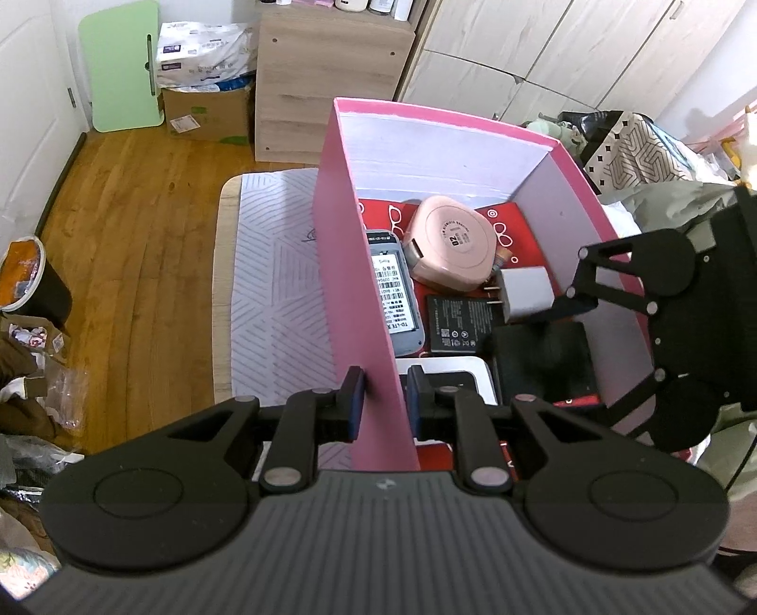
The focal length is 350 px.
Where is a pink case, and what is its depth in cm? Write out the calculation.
Location: (452, 246)
Edges: (407, 228), (493, 266)
Size in the image = √((493 − 407)² + (266 − 228)²) = 94 px
Actual size ≈ 7.5 cm
Depth = focal length × actual size ÷ size in the image = 350 × 7.5 ÷ 94 = 27.9 cm
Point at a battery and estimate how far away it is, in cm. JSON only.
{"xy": [457, 324], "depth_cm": 25.8}
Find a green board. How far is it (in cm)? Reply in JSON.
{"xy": [123, 66], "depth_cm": 83.7}
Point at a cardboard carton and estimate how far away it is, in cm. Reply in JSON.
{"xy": [206, 114], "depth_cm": 104.4}
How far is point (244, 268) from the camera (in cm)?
24.3
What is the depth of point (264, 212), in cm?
26.9
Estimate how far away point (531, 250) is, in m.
0.31
